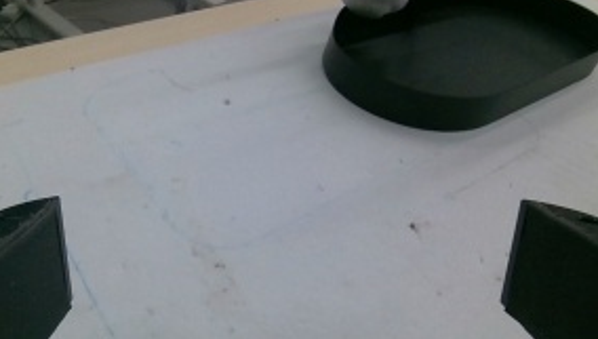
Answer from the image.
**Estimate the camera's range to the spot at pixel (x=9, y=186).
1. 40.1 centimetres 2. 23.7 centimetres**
2.

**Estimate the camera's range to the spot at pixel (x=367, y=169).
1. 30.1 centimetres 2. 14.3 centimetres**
1.

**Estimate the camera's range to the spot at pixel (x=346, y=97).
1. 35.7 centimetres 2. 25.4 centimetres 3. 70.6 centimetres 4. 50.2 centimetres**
1.

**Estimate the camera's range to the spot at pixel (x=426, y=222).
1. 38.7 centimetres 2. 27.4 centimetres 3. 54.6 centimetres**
2.

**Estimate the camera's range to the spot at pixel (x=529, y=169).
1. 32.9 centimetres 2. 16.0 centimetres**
1.

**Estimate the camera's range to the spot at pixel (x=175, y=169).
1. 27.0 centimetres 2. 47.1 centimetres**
1.

